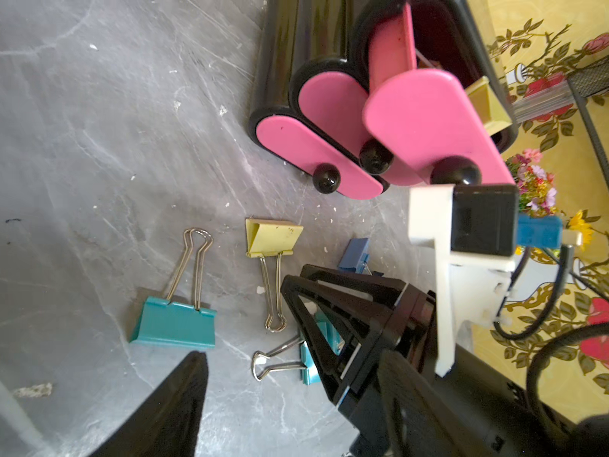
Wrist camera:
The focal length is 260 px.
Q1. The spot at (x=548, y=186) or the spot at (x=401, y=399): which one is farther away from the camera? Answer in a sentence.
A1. Out of the spot at (x=548, y=186) and the spot at (x=401, y=399), the one further from the camera is the spot at (x=548, y=186).

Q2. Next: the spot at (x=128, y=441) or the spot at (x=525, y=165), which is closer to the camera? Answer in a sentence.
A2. Between the spot at (x=128, y=441) and the spot at (x=525, y=165), the one closer to the camera is the spot at (x=128, y=441).

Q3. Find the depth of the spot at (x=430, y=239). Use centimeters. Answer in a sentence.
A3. The range from the camera to the spot at (x=430, y=239) is 13.8 cm.

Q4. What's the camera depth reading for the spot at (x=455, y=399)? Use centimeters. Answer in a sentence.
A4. The distance between the lens and the spot at (x=455, y=399) is 14.0 cm.

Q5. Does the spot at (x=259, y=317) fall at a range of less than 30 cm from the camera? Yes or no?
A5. Yes

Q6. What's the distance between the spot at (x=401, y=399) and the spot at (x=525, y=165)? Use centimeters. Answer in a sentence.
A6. The Euclidean distance from the spot at (x=401, y=399) to the spot at (x=525, y=165) measures 62.5 cm.

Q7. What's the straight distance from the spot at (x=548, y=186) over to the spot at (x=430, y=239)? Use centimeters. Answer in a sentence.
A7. The spot at (x=548, y=186) and the spot at (x=430, y=239) are 56.8 cm apart.

